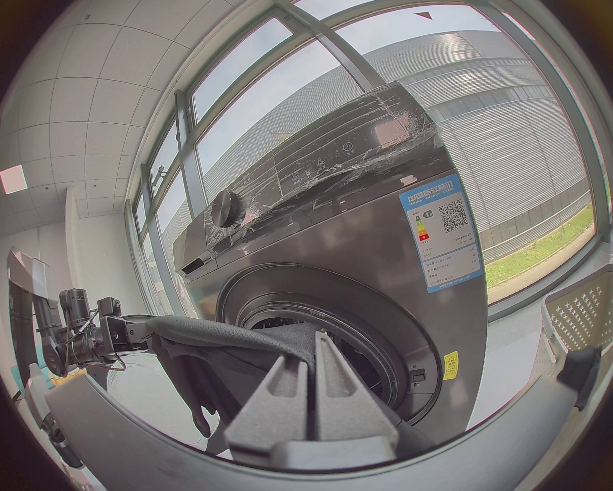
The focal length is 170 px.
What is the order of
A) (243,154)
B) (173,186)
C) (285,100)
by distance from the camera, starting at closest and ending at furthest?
(285,100) < (243,154) < (173,186)

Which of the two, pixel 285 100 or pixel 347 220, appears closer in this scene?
pixel 347 220

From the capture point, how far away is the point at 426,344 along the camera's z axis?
0.158m

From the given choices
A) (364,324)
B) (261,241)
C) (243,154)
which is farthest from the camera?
(243,154)

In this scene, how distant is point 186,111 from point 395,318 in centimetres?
238.7

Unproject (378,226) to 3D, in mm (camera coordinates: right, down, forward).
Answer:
(73, -20, 161)

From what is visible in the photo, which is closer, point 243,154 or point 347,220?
point 347,220

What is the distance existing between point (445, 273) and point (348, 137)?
17.4 centimetres

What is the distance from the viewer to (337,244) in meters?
0.184

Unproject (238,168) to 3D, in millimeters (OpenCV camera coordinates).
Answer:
(-515, -580, 1128)

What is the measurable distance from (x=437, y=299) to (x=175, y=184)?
2.374 metres

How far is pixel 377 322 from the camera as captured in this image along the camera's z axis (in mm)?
188

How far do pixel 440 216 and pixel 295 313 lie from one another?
218mm

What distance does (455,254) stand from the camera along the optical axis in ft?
0.432

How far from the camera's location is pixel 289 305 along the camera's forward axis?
0.238 metres

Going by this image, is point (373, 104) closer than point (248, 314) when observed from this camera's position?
Yes

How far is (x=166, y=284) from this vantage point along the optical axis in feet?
6.230

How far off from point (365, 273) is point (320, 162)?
133 millimetres

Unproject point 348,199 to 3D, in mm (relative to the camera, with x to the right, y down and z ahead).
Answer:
(44, -47, 168)

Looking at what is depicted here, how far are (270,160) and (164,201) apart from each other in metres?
2.529

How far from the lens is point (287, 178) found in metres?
0.192

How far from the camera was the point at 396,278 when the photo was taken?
0.163 meters

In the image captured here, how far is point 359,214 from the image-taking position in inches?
6.58
